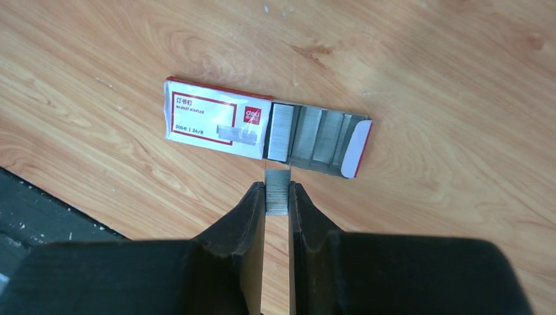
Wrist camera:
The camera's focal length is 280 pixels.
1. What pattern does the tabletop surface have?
Light wood grain
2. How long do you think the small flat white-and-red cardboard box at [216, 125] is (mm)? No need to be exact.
It's 127 mm long.
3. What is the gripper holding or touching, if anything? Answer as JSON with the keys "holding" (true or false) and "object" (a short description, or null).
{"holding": true, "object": "small silver-grey rectangular block"}
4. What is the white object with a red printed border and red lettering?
It is a small box with a printed label.
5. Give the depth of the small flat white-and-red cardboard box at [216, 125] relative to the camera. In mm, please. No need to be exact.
176 mm, roughly.
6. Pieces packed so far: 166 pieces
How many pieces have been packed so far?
So far, 166 pieces have been packed.
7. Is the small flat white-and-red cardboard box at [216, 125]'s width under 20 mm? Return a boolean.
False
